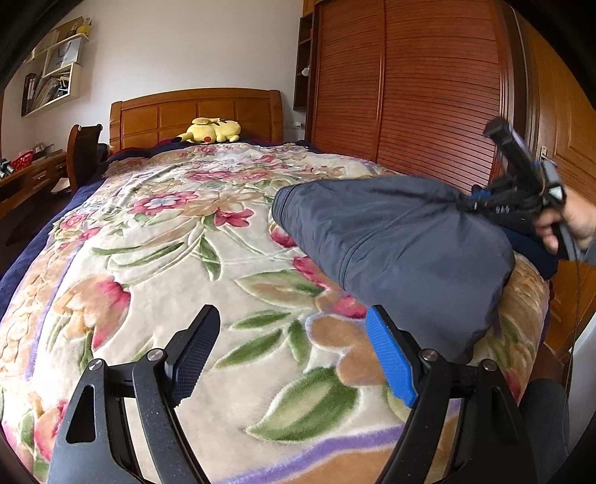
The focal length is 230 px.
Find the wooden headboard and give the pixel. (x=194, y=112)
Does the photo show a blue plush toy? No
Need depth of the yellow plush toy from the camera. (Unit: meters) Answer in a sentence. The camera is 1.330 metres from the yellow plush toy.
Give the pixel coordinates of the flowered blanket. (x=157, y=261)
